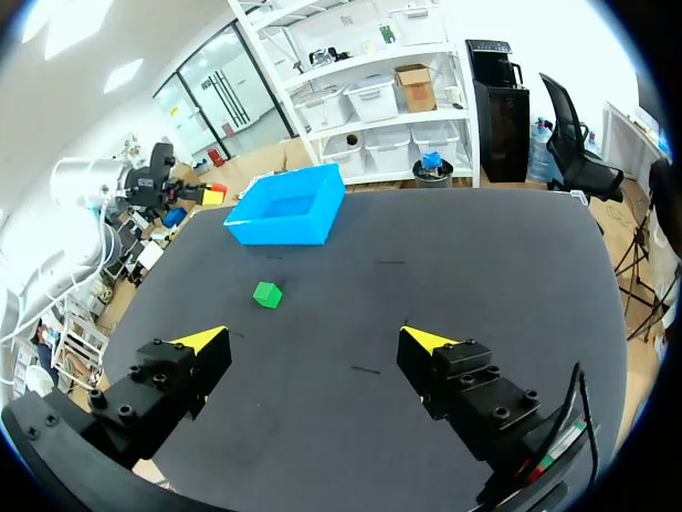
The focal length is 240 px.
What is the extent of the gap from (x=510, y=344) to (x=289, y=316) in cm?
30.6

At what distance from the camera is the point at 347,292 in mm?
335

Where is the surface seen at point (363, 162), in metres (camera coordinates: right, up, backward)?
(0.161, 0.654, -1.540)

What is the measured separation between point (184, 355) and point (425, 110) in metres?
1.47

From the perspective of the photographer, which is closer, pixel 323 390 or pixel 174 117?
pixel 323 390

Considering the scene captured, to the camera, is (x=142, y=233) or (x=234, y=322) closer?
(x=234, y=322)

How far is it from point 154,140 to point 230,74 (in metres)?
2.19

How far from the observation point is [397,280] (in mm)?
319

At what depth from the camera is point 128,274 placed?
2.62 meters

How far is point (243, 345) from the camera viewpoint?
325mm

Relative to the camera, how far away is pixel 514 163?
1184mm

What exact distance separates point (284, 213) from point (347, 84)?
4.412 feet

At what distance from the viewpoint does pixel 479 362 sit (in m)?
0.07

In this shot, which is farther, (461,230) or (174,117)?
(174,117)

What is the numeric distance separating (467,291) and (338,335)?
0.581 feet

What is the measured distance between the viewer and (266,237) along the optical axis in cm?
44.7

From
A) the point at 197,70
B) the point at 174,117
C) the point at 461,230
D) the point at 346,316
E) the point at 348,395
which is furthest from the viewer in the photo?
the point at 174,117

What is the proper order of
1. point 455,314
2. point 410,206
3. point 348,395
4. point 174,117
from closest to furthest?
point 348,395 → point 455,314 → point 410,206 → point 174,117

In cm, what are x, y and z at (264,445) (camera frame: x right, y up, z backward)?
(-9.0, -24.1, -21.2)

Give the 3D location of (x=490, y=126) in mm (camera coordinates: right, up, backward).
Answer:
(975, 809, -1100)

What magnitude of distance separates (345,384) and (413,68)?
1.51 metres

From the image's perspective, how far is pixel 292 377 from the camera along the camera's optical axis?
27.1 cm

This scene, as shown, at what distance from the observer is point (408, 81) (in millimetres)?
967
